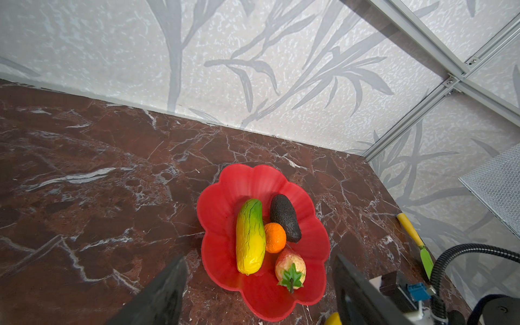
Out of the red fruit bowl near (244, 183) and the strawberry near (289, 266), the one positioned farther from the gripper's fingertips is the red fruit bowl.
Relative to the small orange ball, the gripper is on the left.
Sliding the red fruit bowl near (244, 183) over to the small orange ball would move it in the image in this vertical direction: down.
